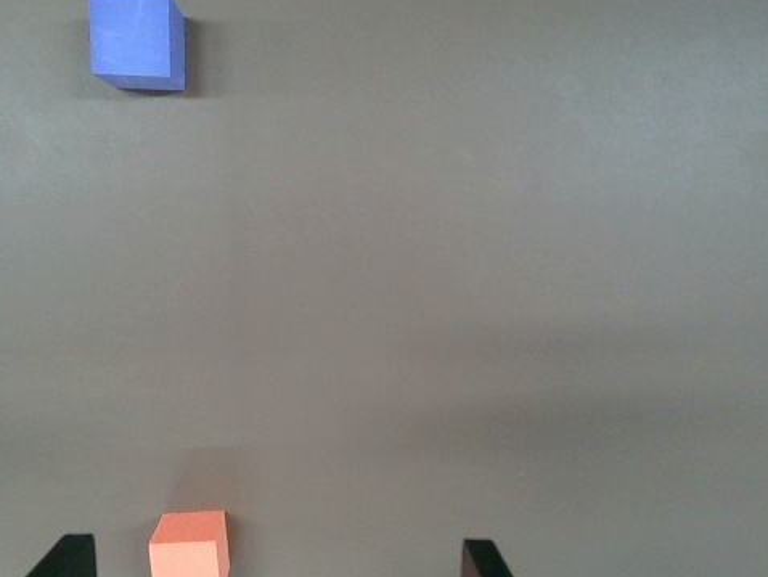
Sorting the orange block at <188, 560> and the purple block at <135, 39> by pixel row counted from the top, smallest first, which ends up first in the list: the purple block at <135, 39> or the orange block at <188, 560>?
the purple block
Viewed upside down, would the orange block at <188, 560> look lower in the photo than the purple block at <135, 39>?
no
